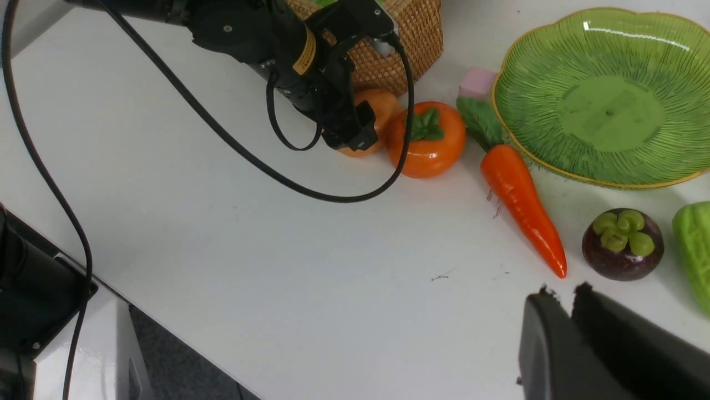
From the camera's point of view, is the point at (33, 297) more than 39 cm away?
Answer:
Yep.
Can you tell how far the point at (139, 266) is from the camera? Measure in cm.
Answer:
57
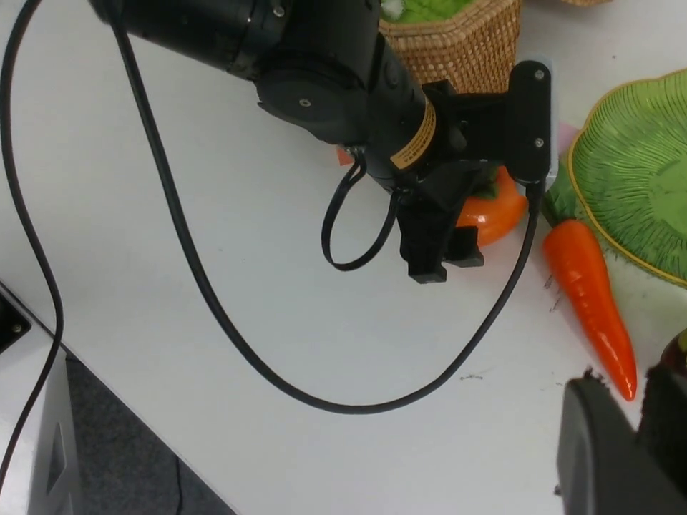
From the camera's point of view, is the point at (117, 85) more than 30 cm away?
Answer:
Yep.
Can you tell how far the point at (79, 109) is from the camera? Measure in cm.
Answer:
74
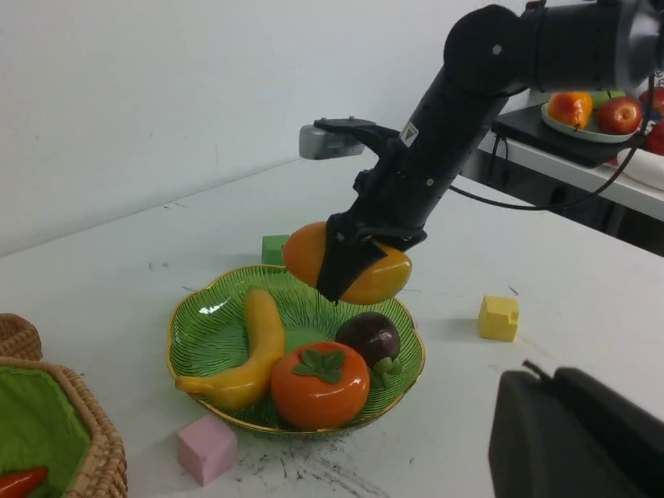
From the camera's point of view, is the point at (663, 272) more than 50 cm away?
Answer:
Yep.
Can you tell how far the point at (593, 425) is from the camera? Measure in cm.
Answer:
10
